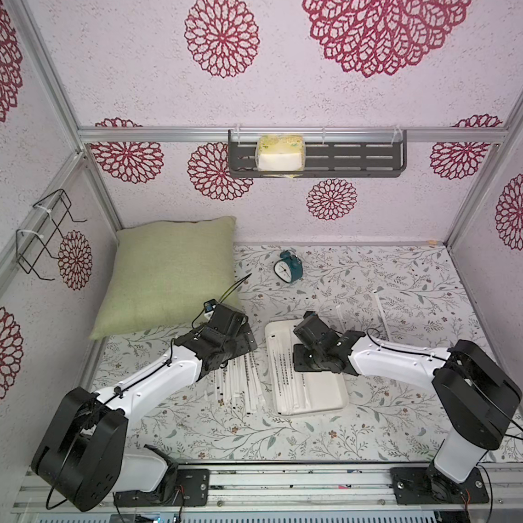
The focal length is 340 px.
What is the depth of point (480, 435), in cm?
47.9
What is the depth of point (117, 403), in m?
0.458
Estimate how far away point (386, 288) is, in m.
1.122
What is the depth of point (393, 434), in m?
0.830
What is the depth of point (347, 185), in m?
1.118
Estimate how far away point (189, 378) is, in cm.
58.6
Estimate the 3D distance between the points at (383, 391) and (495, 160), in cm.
74.1
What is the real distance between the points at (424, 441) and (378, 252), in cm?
62.9
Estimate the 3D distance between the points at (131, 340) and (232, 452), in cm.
43.4
